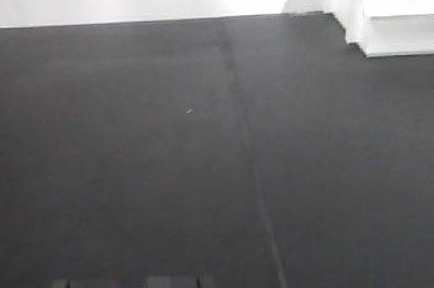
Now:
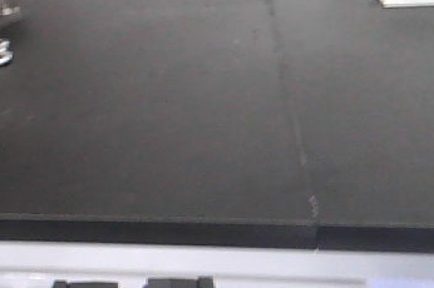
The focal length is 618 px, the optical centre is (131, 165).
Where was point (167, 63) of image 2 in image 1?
[99, 149]
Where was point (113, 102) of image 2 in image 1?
[21, 221]
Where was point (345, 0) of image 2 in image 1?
[317, 47]
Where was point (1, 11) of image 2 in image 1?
out of view
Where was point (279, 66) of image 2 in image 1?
[245, 155]
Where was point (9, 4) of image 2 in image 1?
out of view
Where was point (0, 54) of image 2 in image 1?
out of view
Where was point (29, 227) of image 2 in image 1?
out of view
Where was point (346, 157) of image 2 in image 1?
out of view
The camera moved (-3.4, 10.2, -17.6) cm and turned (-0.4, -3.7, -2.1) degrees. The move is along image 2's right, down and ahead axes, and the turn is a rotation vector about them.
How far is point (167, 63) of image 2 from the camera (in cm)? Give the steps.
Match in image 1: (99, 149)
Lens distortion: small
With the camera's turn undone = (99, 149) rotated by (0.4, 3.7, 2.1) degrees = (140, 144)
Disparity in y = 144 - 63 = 81 px
Pixels from centre = 144 - 165 = -21 px
Depth = (focal length × move down - pixels from centre × move ahead) / disparity = (618 × 10.2 - (-21) × (-17.6)) / 81 = (6303.6 - 369.6) / 81 = 5934 / 81 = 73.3 cm
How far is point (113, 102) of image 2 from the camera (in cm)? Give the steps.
Match in image 1: (21, 221)
Lens distortion: small
With the camera's turn undone = (21, 221) rotated by (0.4, 3.7, 2.1) degrees = (60, 213)
Disparity in y = 213 - 102 = 111 px
Pixels from centre = 213 - 165 = 48 px
Depth = (focal length × move down - pixels from centre × move ahead) / disparity = (618 × 10.2 - 48 × (-17.6)) / 111 = (6303.6 - (-844.8)) / 111 = 7148.4 / 111 = 64.4 cm
